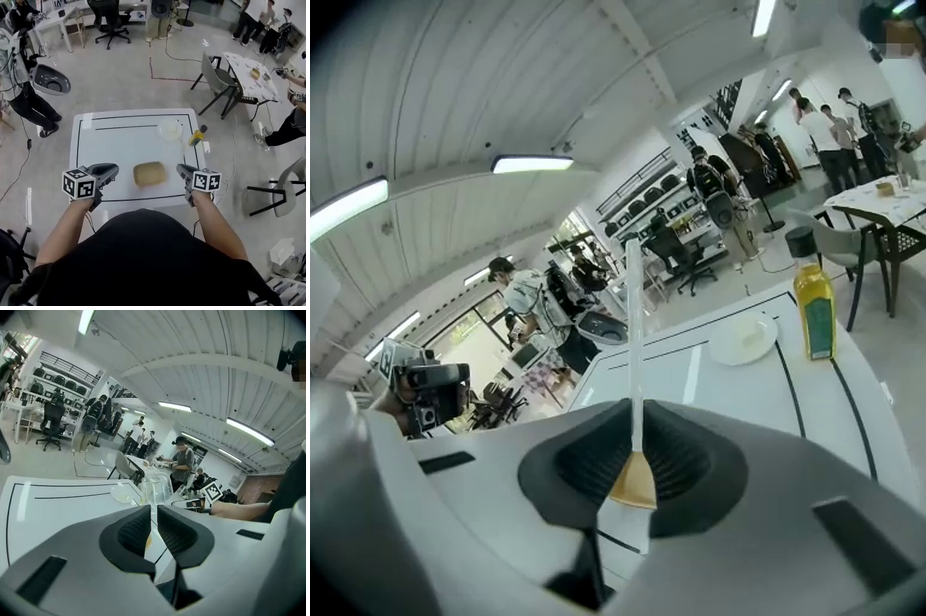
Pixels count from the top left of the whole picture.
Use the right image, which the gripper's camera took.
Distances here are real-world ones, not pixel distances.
| distance pixel (570, 189) to pixel (525, 228) | 4.3 ft |
| pixel (525, 228) depth | 12.5 ft |
| true distance pixel (477, 393) to pixel (790, 313) | 17.8 ft |
| pixel (570, 189) z distance from camera | 11.7 ft |
| range to pixel (477, 393) | 11.9 ft |
| farther from lens, pixel (544, 353) or pixel (744, 165) | Pixel (744, 165) |
| far object pixel (790, 313) vs pixel (474, 389) | Pixel (474, 389) |
